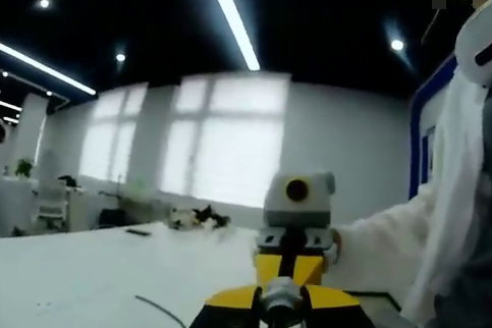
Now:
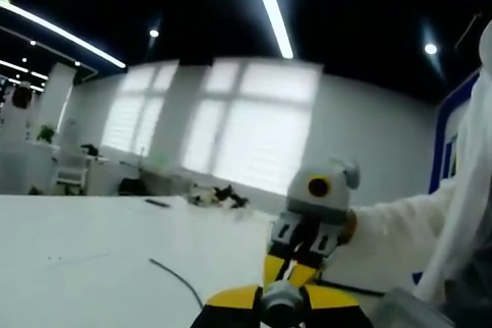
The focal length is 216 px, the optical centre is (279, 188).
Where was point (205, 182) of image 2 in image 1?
[184, 205]
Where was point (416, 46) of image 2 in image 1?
[383, 44]
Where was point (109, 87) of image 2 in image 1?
[81, 114]
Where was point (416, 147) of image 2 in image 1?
[391, 145]
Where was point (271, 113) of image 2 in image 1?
[243, 128]
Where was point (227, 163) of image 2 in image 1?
[205, 183]
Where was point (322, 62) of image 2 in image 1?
[290, 71]
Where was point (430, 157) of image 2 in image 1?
[407, 153]
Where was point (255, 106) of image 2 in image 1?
[226, 122]
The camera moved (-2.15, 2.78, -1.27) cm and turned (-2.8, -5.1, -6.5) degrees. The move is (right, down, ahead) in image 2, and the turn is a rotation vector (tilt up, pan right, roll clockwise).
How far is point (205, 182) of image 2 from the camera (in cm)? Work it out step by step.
Same point in image 1: (184, 205)
Lens distortion: too large to triangulate
Estimated depth ≈ 264.2 cm
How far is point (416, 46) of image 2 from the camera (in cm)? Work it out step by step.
Same point in image 1: (383, 44)
Lens distortion: too large to triangulate
Estimated depth ≈ 166.7 cm
